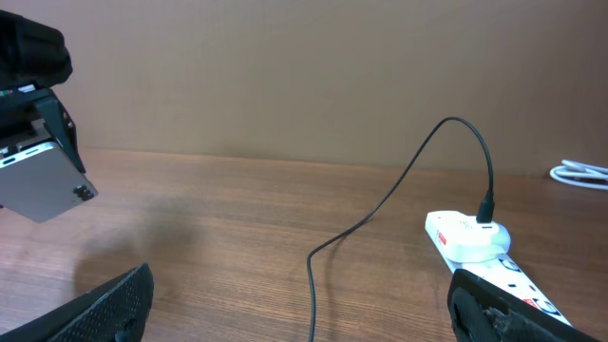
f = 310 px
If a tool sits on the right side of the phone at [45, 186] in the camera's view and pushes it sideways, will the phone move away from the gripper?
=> yes
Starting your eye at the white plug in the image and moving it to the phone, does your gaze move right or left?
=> left
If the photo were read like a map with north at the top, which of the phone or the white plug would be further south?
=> the white plug
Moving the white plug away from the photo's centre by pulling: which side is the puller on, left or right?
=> right
